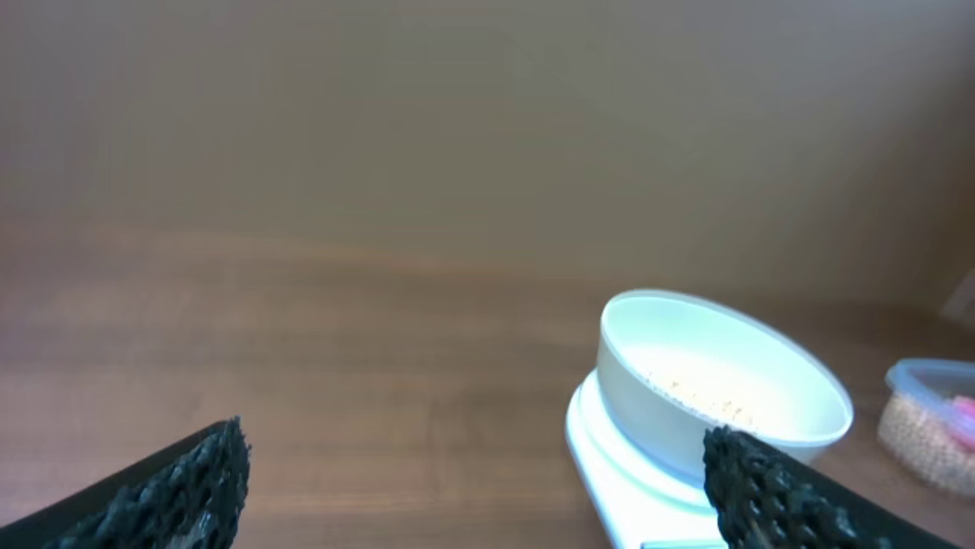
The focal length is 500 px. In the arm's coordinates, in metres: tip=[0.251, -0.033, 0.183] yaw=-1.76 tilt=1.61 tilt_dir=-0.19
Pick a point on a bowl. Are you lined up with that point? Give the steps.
Bowl: at (716, 388)
Spot straight below the gripper: below the picture
Error right in the picture ≈ 0.220 m
Error up in the picture ≈ 0.262 m
Picture right, in the arm's axes = (cos(yaw), sin(yaw)) = (cos(-1.76), sin(-1.76)) = (-0.188, -0.982)
Picture up, in the arm's axes = (-sin(yaw), cos(yaw)) = (0.982, -0.188)
Move = error right × picture right + error up × picture up = 0.220 × (-0.188, -0.982) + 0.262 × (0.982, -0.188) = (0.216, -0.265) m
New position = tip + move = (0.251, -0.033) + (0.216, -0.265) = (0.467, -0.298) m
Distance to move = √(0.216² + (-0.265)²) = 0.342 m
Lined up (within 0.02 m)? 0.342 ≥ 0.02, so no
